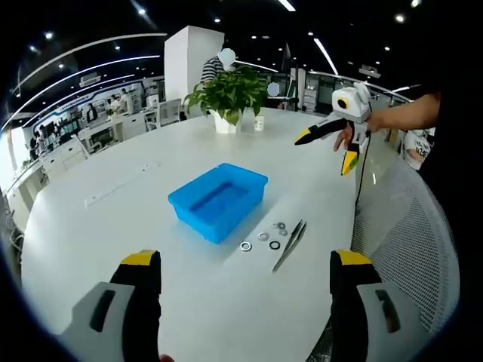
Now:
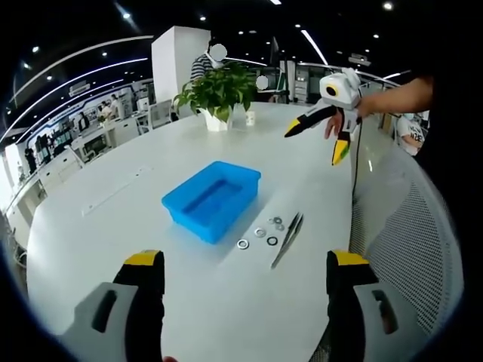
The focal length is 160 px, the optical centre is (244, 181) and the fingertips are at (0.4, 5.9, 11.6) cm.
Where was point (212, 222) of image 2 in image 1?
[217, 223]
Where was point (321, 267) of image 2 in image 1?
[322, 273]
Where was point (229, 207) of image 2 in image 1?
[234, 209]
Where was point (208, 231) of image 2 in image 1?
[212, 231]
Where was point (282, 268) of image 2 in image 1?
[284, 272]
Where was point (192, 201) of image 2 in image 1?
[198, 200]
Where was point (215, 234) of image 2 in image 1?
[219, 234]
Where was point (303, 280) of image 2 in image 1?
[304, 285]
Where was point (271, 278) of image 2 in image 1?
[272, 281]
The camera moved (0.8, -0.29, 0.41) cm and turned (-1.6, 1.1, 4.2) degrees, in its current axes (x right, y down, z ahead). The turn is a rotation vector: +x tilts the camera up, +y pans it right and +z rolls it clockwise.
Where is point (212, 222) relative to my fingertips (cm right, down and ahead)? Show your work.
Match in image 1: (217, 223)
Lens distortion: small
Without the rotation = (217, 223) rotated by (1.6, -1.1, -4.2) degrees = (217, 220)
Parallax in x = 217 - 212 = 5 px, too small to triangulate
Depth by eye: about 22.1 cm
Right of the camera: about -4.6 cm
Down from the camera: about 5.9 cm
Offset = (right, down, depth) - fingertips = (-4.6, 5.9, 22.1) - (0.4, 5.9, 11.6) = (-5.0, 0.0, 10.5) cm
Between the fingers? no
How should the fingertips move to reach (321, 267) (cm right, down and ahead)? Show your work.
Match in image 1: (322, 273)
Lens distortion: too large to triangulate
Depth by eye: about 19.6 cm
Right of the camera: about 11.7 cm
Down from the camera: about 13.0 cm
Offset = (right, down, depth) - fingertips = (11.7, 13.0, 19.6) - (0.4, 5.9, 11.6) = (11.3, 7.1, 8.0) cm
Between the fingers? no
